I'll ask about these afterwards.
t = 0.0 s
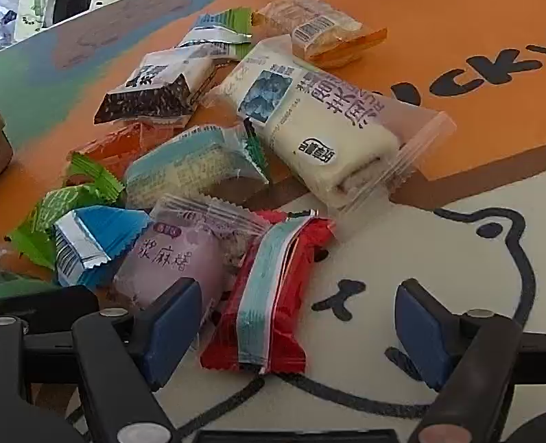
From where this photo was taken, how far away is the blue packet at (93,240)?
18.6 centimeters

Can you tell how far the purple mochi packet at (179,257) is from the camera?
17.6 centimeters

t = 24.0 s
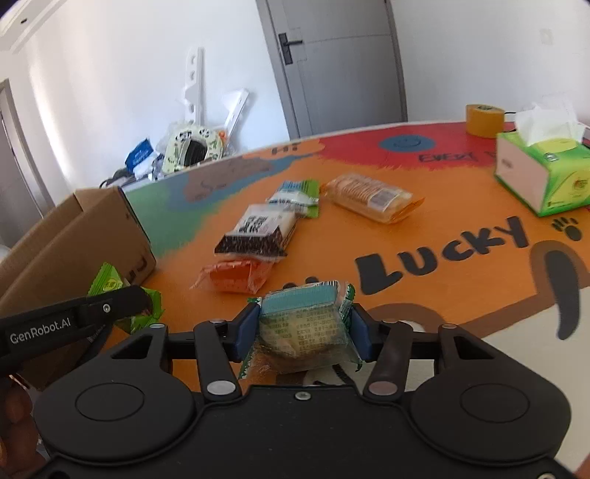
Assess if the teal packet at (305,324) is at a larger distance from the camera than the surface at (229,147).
No

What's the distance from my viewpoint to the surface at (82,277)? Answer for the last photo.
17.7 centimeters

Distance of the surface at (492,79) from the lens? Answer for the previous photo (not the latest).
23.9 centimeters

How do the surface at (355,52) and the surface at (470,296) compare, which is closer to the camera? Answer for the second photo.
The surface at (470,296)

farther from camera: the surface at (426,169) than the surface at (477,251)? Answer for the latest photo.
Yes

